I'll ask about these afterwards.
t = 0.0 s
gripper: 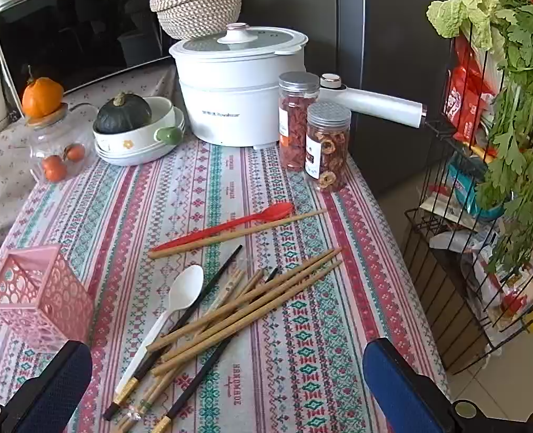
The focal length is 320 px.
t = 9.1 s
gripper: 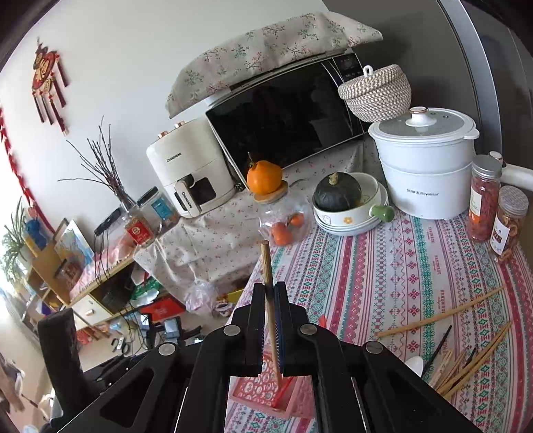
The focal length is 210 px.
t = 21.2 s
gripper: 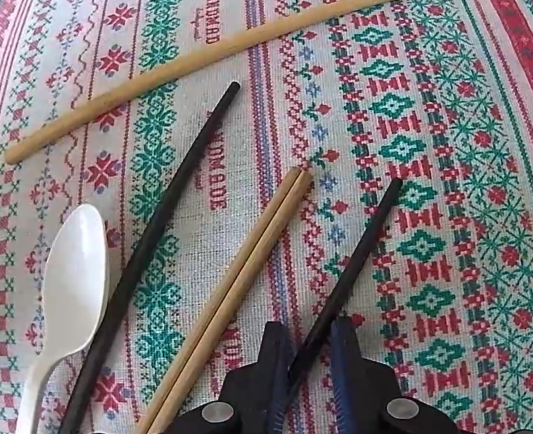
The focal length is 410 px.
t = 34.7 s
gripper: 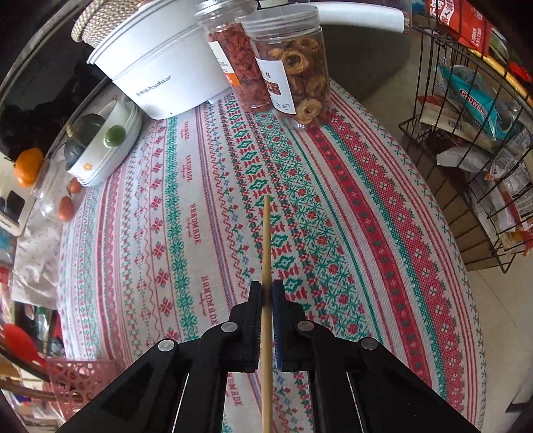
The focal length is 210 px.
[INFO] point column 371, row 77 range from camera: 45.6 cm
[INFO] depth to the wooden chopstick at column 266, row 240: 13.9 cm
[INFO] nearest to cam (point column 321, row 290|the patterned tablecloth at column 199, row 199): Point column 321, row 290
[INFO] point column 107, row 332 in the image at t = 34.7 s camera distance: 17.6 cm
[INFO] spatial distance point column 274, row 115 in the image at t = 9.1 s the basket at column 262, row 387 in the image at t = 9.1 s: 56.9 cm
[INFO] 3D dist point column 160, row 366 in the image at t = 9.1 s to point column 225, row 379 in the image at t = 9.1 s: 2.4 cm
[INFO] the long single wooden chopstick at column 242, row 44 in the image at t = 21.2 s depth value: 15.9 cm
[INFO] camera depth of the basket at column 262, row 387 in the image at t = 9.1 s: 20.3 cm
